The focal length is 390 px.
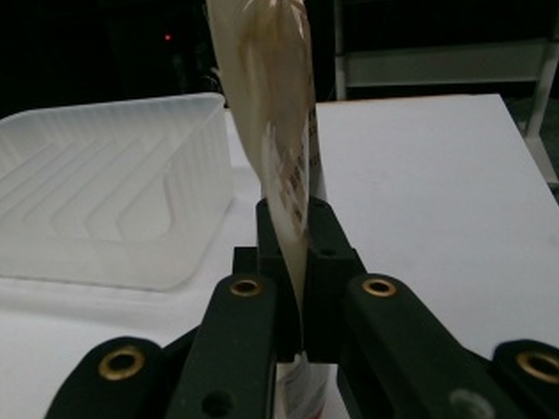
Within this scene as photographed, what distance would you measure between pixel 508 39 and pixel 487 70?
0.406 ft

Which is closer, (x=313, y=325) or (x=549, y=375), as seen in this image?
(x=549, y=375)

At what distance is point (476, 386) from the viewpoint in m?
0.052

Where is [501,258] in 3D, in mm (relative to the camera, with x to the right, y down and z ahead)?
(142, 31, 254)

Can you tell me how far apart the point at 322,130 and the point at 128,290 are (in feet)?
0.895

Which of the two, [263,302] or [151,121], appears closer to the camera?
[263,302]

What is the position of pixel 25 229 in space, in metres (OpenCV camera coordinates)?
(-0.175, 0.014, 0.254)

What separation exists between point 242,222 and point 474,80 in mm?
1621

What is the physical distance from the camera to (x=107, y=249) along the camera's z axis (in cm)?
24.3

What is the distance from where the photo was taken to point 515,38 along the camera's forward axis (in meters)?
1.469

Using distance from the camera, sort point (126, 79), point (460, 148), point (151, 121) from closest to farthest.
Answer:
1. point (151, 121)
2. point (460, 148)
3. point (126, 79)

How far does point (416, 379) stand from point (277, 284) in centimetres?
3.7

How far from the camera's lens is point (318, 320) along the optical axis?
0.275 feet

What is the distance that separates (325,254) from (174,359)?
0.124 ft

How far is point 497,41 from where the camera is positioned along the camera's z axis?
1.494 meters

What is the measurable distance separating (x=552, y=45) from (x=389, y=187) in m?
1.495

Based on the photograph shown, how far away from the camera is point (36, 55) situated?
1.284 metres

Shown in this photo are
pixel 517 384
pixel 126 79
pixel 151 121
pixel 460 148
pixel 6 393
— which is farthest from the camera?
pixel 126 79

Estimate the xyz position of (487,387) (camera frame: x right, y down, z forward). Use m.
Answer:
(0.027, 0.023, 0.051)

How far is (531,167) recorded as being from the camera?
0.329m

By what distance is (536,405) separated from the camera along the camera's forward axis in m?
0.053

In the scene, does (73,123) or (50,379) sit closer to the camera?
(50,379)

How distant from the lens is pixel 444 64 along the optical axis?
1590mm
